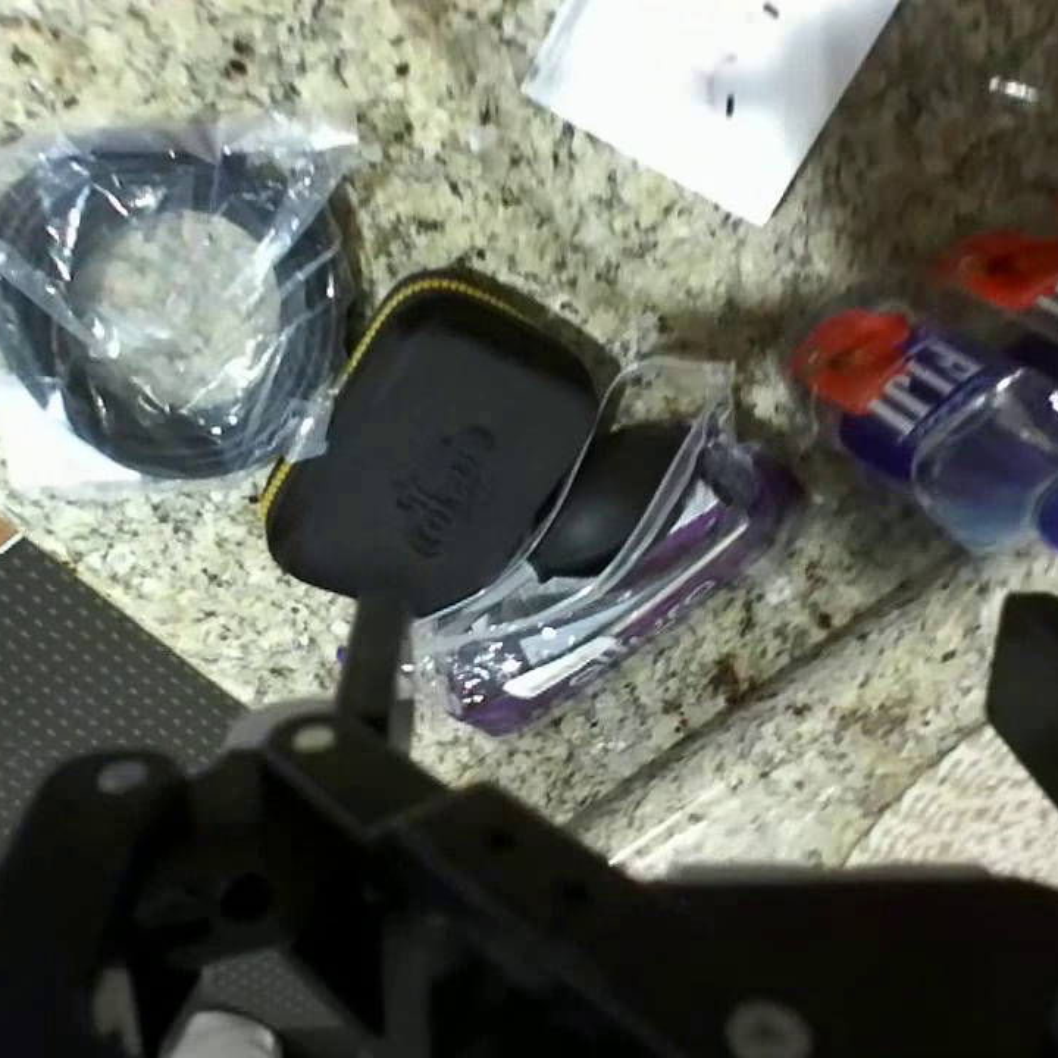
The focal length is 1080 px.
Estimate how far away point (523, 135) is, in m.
0.428
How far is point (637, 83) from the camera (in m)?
0.387
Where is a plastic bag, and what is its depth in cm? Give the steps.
Position in the image: (140, 240)
Edges: (113, 129), (139, 482)
Size in pixels = √((139 - 113)² + (482 - 129)²) = 354 px
Actual size ≈ 13.2 cm
Depth = focal length × actual size / size in pixels = 1080 × 13.2 / 354 = 40.3 cm
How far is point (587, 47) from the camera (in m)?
0.383
